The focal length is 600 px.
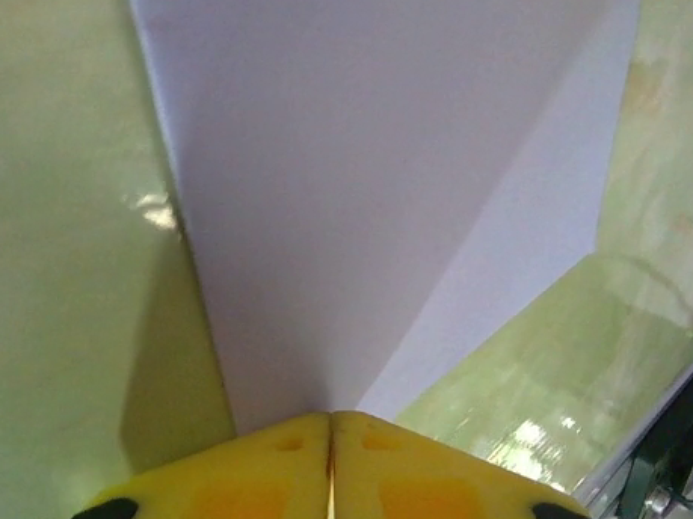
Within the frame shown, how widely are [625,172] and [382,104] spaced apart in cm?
9.1

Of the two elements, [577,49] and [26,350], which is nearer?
[26,350]

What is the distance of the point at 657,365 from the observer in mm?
250

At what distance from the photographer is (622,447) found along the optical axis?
263mm

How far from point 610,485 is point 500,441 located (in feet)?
0.496

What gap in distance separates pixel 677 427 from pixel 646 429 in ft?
0.069

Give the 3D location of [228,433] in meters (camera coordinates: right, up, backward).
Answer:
(-0.016, -0.023, -0.080)

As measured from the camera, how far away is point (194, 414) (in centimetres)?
7.4

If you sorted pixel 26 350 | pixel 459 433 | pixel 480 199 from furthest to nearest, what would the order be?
1. pixel 459 433
2. pixel 480 199
3. pixel 26 350

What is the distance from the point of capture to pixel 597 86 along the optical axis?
4.50 inches

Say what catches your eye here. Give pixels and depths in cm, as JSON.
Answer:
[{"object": "sheet", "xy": [367, 128], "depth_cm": 7.5}]

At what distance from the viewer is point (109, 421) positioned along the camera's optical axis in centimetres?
6.5

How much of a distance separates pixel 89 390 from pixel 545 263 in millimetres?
99

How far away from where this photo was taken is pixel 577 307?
155 millimetres

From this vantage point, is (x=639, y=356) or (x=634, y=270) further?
(x=639, y=356)

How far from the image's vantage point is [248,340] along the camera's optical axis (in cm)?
7.5

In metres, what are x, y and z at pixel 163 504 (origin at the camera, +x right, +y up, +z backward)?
(-0.020, -0.026, -0.065)

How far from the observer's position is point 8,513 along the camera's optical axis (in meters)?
0.061
